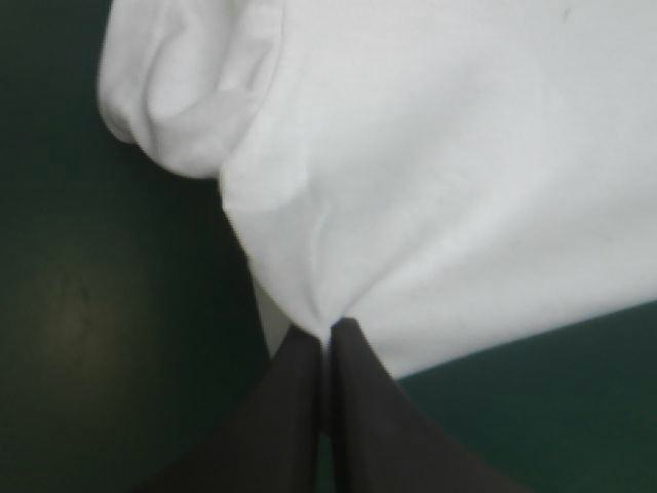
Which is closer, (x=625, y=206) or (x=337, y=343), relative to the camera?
(x=337, y=343)

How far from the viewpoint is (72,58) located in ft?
0.604

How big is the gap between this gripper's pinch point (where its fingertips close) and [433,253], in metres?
0.065

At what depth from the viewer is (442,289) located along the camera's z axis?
172 mm

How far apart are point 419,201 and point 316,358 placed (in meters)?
0.092

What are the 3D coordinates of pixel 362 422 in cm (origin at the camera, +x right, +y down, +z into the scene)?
(0.6, 3.0, 7.5)

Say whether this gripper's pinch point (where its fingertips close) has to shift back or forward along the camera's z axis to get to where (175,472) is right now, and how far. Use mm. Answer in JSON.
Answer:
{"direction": "back", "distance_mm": 58}

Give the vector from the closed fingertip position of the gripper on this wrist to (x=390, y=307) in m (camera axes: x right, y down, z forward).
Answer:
(0.020, -0.004, 0.044)

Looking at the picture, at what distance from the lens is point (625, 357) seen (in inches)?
7.72

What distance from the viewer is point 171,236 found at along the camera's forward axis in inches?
7.38

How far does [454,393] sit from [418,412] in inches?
4.86

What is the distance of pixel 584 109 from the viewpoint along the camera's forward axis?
0.643 feet

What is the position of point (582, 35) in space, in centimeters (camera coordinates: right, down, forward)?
(9.9, -7.1, 19.7)

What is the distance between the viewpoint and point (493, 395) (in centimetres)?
19.3

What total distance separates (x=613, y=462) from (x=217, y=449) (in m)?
0.191

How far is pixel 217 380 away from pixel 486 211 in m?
0.116

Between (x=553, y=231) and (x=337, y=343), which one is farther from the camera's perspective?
(x=553, y=231)

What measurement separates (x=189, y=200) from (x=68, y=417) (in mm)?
90

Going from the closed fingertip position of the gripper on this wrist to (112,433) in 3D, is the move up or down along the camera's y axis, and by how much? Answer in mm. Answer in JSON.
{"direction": "down", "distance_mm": 46}

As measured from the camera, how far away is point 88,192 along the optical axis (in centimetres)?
18.6

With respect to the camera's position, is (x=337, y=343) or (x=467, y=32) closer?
(x=337, y=343)

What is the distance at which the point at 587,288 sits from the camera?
0.188 m

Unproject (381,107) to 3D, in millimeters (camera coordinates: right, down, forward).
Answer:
(21, -41, 183)

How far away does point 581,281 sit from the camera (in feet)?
0.615

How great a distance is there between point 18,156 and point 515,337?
0.632ft
